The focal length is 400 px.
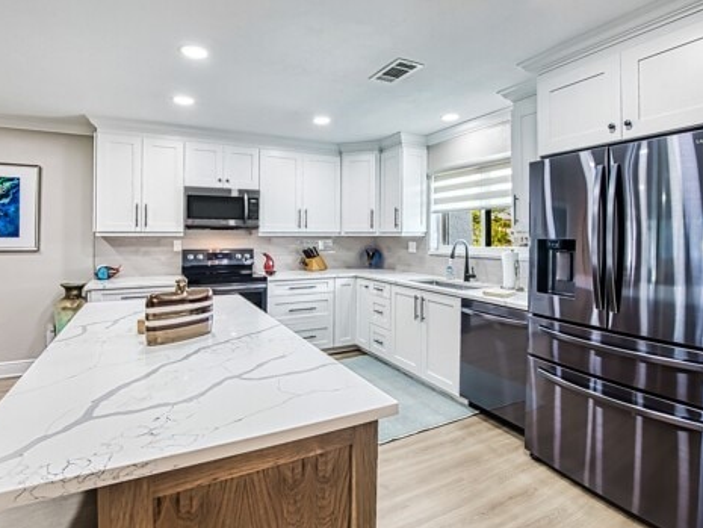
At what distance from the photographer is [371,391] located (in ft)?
3.72

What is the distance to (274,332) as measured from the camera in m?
1.78

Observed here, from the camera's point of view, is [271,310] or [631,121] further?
[271,310]

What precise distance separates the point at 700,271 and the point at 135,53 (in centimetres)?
308

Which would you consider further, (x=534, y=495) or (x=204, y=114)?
(x=204, y=114)

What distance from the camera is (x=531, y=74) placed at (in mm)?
2631

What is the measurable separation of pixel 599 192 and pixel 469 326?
1.32 metres

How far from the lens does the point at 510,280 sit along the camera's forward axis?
3177 mm

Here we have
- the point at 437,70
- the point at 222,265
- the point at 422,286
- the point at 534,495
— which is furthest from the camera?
the point at 222,265

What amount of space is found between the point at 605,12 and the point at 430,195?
2595mm

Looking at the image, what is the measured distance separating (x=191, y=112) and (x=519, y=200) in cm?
279

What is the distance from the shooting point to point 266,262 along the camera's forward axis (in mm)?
4434

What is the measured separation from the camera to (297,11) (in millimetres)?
1925

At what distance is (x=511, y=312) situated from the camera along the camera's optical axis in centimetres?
263

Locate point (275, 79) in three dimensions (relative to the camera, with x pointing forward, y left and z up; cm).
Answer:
(273, 53, 129)

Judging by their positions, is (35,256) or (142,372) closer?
(142,372)

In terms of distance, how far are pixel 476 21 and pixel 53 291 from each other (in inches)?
167

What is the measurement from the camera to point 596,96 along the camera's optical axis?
7.05 feet

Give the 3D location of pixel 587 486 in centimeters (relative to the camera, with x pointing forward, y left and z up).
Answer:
(217, -123, -116)

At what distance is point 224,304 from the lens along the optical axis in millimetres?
2469

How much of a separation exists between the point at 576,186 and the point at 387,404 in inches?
67.9

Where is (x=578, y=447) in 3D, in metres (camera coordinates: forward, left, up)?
(2.19, -1.19, -0.96)

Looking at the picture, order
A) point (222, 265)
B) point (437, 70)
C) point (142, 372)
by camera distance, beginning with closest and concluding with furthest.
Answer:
point (142, 372) < point (437, 70) < point (222, 265)
